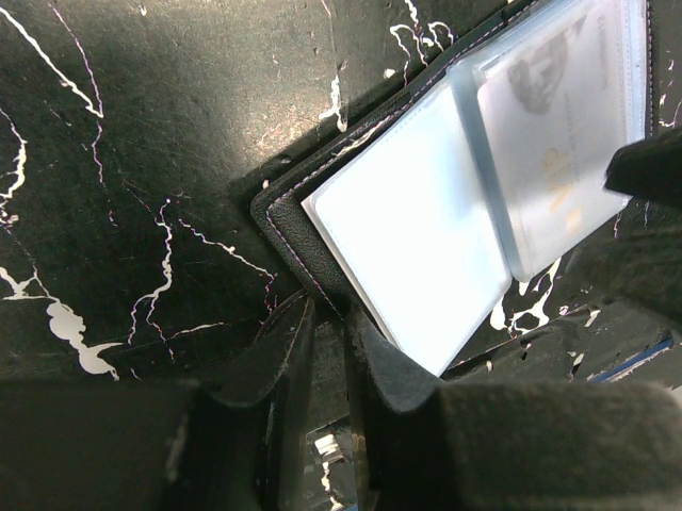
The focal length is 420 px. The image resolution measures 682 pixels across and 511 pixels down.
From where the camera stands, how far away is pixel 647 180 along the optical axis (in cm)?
13.1

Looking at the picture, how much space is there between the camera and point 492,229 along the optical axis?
160mm

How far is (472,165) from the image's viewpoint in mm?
142

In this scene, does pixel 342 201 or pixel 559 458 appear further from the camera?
pixel 342 201

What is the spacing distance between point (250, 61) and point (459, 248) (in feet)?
0.31

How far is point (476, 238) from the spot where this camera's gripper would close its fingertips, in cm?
6.2

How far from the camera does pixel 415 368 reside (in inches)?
3.43

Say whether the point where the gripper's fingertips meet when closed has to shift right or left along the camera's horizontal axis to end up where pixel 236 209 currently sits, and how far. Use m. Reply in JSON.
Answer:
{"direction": "left", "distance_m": 0.027}

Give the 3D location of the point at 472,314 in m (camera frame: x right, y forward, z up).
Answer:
(0.057, 0.170, -0.023)

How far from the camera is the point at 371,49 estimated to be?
120 millimetres

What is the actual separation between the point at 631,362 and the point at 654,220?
0.12 meters

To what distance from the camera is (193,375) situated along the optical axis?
0.14 m

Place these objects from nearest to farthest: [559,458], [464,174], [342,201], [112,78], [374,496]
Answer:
[559,458] < [374,496] < [112,78] < [342,201] < [464,174]

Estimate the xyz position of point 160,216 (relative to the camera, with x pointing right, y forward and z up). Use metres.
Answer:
(-0.049, 0.118, 0.012)

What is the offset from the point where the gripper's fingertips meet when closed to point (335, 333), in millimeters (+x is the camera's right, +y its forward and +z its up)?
(2, 13, -10)

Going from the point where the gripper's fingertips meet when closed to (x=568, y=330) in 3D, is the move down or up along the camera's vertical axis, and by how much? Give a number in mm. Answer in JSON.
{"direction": "down", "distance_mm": 22}

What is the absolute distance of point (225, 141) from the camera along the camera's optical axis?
0.380 feet

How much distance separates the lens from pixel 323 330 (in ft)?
0.52

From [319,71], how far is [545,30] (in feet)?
0.23

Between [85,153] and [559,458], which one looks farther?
[85,153]

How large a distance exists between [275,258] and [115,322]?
0.05 meters

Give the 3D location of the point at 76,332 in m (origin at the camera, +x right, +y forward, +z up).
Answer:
(-0.076, 0.122, -0.022)

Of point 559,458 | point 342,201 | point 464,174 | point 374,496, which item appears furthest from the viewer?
point 464,174

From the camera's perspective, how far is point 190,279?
12.9 cm

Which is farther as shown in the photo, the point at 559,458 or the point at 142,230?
the point at 142,230

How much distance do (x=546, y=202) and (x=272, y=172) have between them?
4.13 inches
